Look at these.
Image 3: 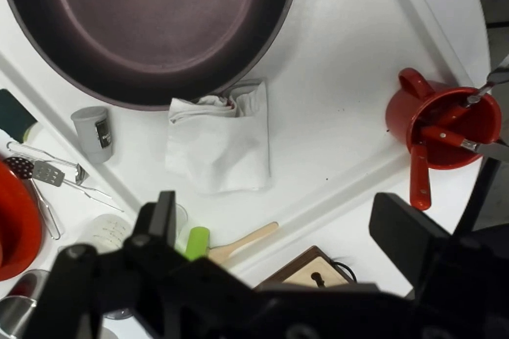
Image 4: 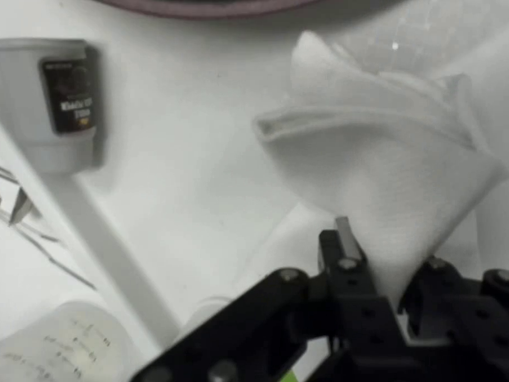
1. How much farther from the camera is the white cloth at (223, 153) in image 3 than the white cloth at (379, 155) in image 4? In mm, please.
277
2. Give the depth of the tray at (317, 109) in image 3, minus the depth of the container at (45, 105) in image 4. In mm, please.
248
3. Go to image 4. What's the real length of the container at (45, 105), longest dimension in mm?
70
